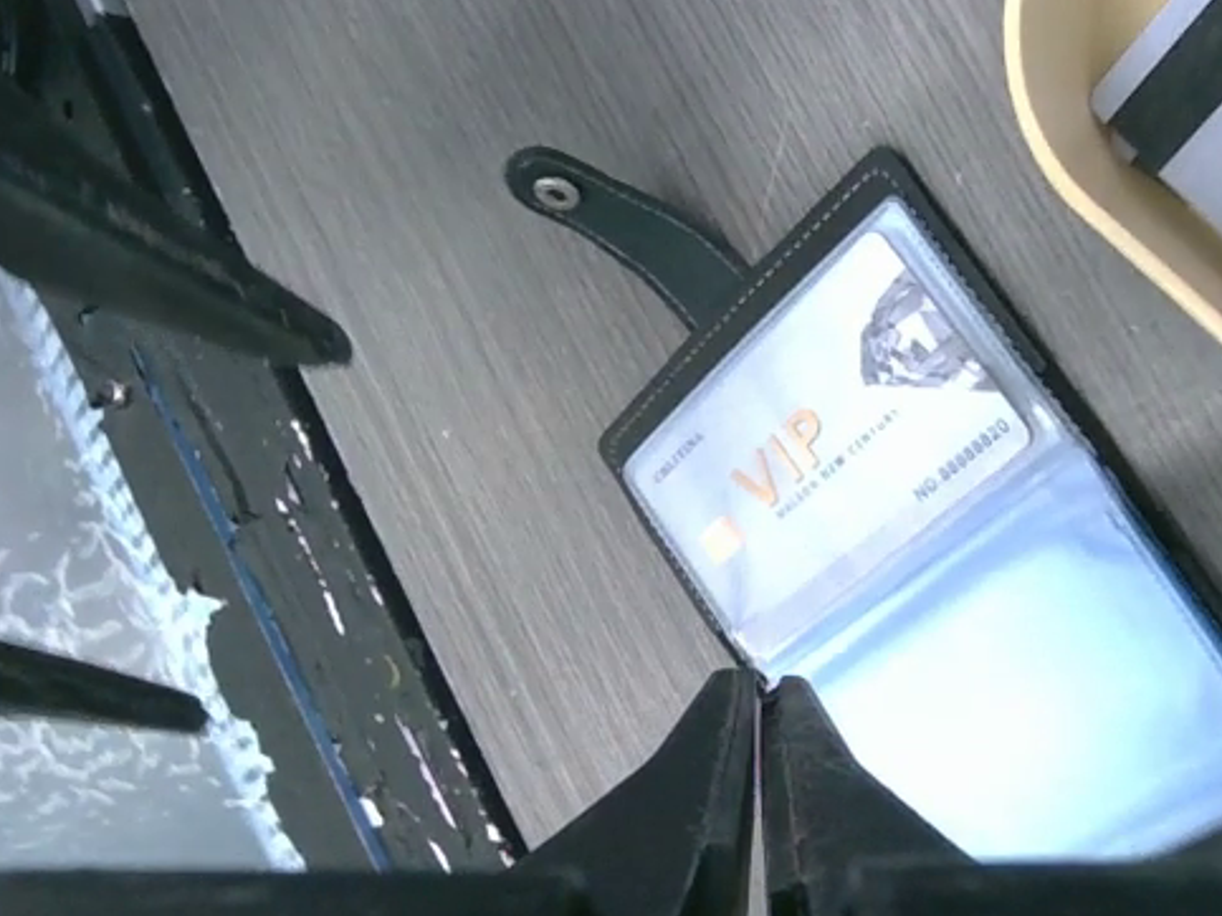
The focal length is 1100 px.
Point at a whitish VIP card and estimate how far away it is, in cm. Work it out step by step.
Position in the image: (843, 431)
Endpoints: (741, 345), (901, 545)
Size in pixels = sqrt((901 - 741)^2 + (545 - 345)^2) = 256 px
Physical size ≈ 5.7 cm
Distance from the camera = focal length * physical size / size in pixels = 1100 * 5.7 / 256 = 24.5 cm
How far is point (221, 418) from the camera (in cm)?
36.8
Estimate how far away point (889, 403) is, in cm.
22.5
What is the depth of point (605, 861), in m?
0.08
